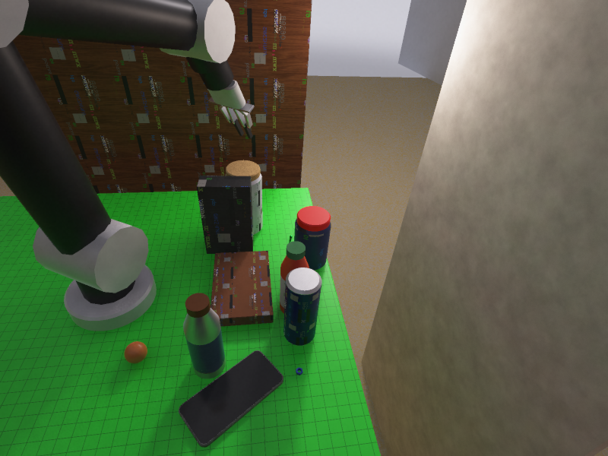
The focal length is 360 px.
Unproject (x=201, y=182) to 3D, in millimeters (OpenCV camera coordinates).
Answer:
(-185, -83, 652)

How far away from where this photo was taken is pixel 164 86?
921mm

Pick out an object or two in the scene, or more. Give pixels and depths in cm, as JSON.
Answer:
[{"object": "bottle", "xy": [204, 337], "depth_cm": 47.2}, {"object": "phone", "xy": [229, 397], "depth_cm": 50.8}, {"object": "box", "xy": [226, 213], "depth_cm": 67.9}]

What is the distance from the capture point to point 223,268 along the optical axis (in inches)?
26.85

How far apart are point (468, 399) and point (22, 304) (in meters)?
0.900

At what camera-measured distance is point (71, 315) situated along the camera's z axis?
57.5cm

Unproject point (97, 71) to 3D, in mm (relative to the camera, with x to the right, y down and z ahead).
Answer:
(-503, -381, 879)

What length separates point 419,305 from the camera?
3.309 feet

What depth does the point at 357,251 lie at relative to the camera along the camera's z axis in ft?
7.107

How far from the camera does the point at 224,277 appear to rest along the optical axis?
2.184ft

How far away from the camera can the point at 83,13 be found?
0.415 metres

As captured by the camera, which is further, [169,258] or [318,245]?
[169,258]

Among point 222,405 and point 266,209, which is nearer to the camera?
point 222,405

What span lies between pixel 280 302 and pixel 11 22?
0.498 meters

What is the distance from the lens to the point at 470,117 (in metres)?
0.743

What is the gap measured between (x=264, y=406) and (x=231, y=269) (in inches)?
10.19

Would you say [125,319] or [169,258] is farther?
[169,258]

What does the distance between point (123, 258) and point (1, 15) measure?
0.328m
